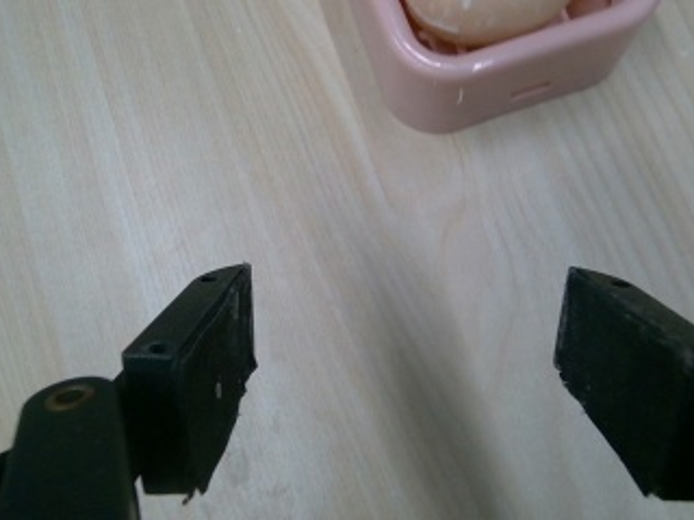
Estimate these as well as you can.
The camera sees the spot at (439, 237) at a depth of 6.2 in.
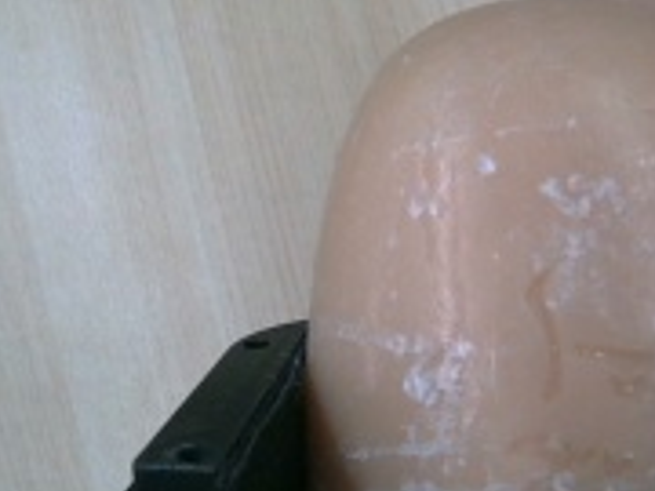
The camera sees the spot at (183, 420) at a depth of 3.0 in.
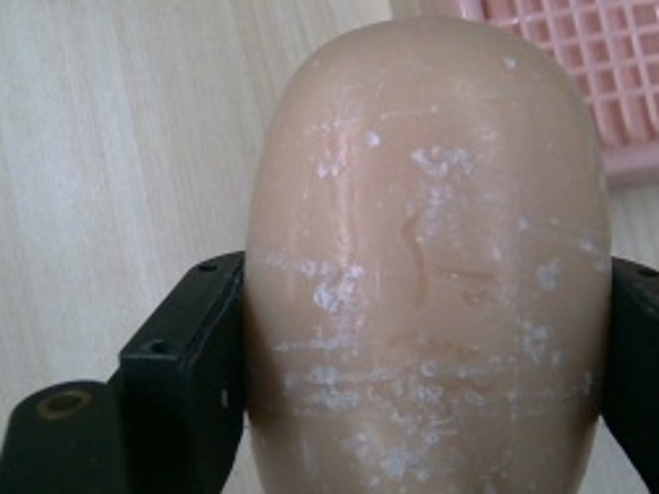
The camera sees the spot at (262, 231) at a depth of 3.2 in.
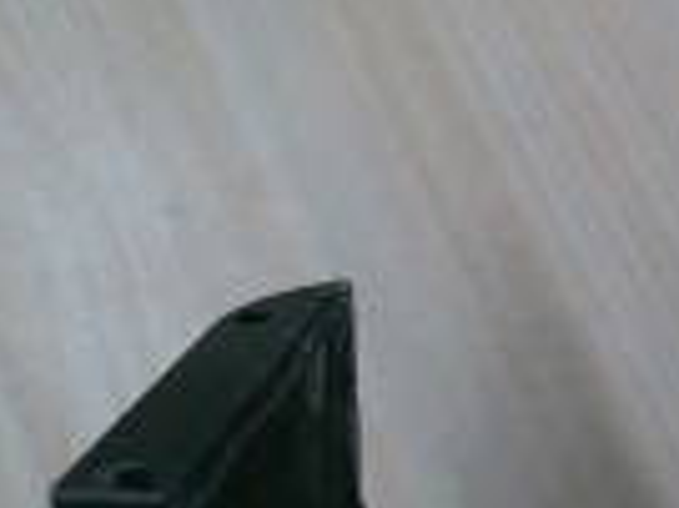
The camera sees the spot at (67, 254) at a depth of 6.1 in.
